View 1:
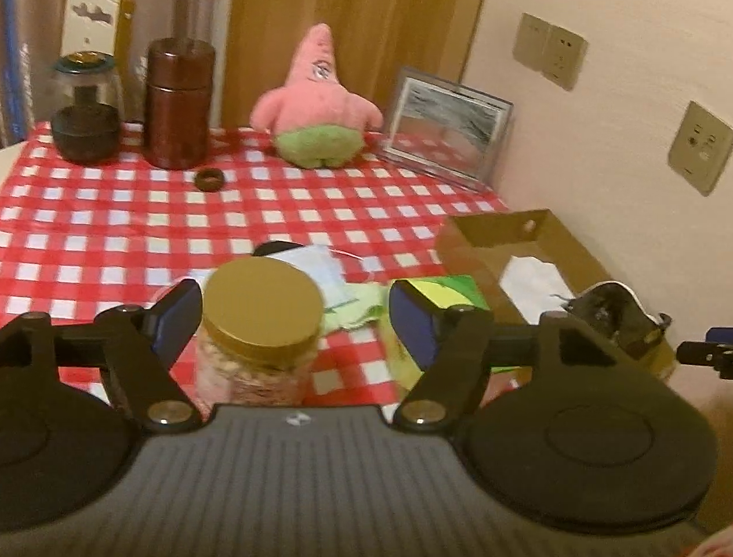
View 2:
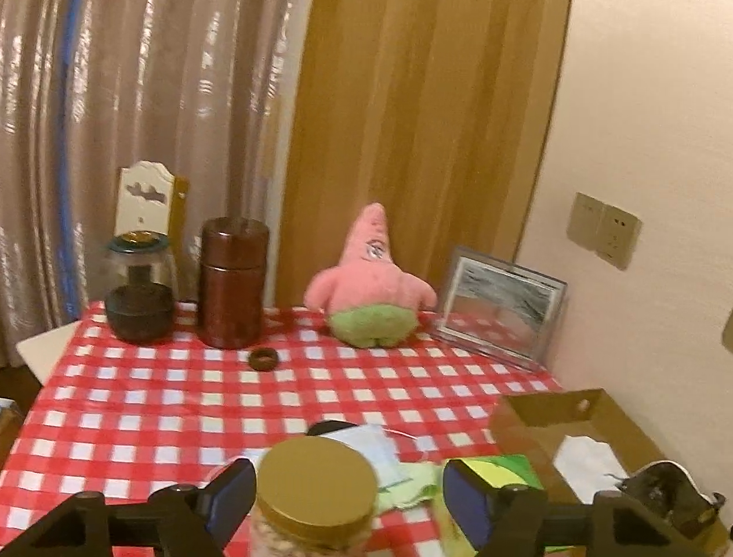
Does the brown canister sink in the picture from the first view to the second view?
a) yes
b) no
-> a
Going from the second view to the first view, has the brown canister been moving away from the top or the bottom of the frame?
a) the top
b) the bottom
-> b
